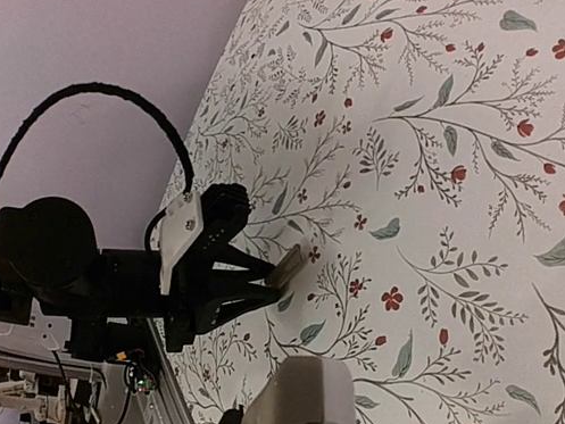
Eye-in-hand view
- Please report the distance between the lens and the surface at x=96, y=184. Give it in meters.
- 0.705 m
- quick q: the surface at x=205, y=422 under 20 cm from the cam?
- No
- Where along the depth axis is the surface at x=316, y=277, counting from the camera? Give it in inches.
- 12.5 in
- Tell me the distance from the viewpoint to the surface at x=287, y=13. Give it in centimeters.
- 50.5 cm
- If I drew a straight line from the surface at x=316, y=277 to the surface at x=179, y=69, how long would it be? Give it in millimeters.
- 564 mm
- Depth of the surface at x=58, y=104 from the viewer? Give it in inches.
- 24.5 in
